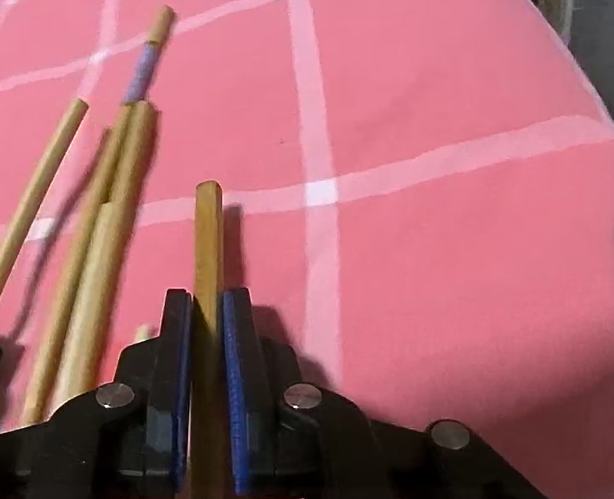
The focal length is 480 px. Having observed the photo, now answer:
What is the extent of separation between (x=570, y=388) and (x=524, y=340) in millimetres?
18

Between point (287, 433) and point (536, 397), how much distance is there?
0.064 meters

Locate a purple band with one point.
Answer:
(144, 68)

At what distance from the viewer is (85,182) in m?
0.172

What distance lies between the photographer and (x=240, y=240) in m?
0.145

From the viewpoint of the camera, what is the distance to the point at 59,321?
5.34 inches

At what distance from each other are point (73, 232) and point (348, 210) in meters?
0.100

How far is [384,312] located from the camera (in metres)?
0.124

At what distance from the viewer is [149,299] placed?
14.2 cm

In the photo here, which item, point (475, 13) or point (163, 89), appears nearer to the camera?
point (475, 13)

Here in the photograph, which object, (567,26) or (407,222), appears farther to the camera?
(567,26)

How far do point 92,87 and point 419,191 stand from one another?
0.521 ft

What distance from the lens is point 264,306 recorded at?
13.3cm

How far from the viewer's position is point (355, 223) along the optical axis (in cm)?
13.9

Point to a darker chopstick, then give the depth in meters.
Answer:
(208,244), 0.134 meters

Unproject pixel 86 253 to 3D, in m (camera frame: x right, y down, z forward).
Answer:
(-0.073, 0.003, 0.148)

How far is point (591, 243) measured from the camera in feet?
0.379

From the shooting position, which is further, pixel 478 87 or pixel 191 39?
pixel 191 39

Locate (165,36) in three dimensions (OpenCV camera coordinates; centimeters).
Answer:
(-6.4, -9.9, 20.0)
